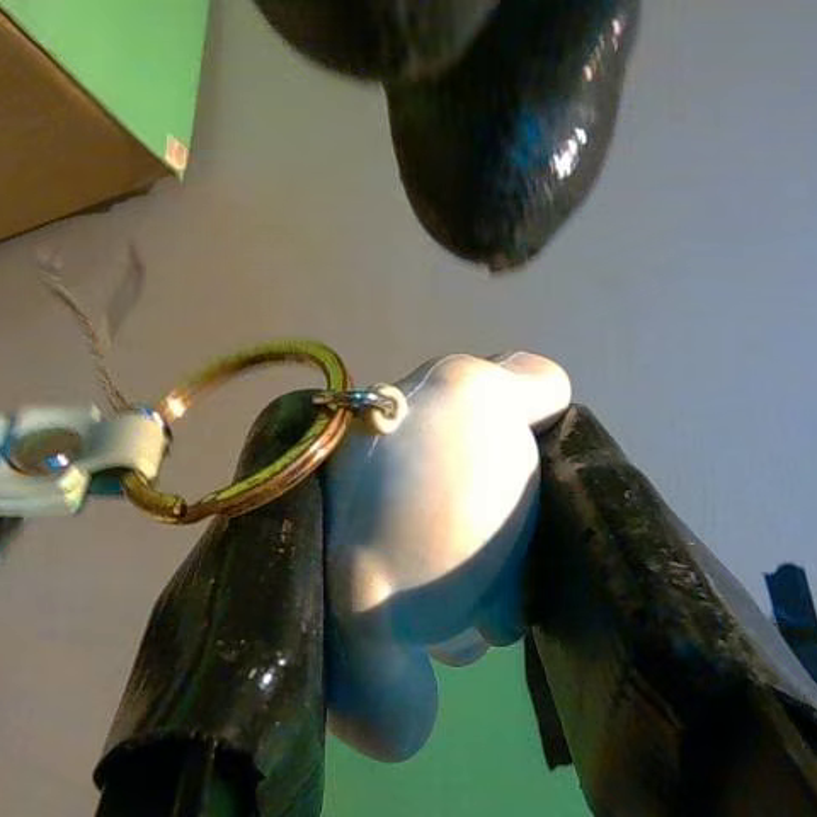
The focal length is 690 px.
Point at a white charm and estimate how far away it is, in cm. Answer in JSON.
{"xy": [434, 497], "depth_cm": 7.1}
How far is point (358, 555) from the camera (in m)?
0.072
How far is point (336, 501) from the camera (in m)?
0.075
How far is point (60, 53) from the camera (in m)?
0.497
